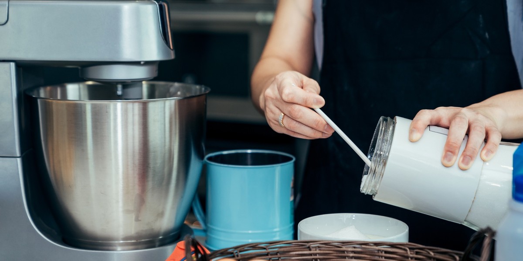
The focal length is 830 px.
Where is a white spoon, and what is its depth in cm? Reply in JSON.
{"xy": [344, 136], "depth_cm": 97.8}
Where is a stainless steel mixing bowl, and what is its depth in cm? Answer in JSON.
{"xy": [120, 159], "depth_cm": 104.1}
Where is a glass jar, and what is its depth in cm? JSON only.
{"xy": [434, 179], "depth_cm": 93.5}
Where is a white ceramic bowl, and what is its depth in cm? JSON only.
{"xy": [353, 227], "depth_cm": 99.1}
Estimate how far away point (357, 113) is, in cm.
138.2
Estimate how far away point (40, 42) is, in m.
1.071
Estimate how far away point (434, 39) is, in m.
1.322
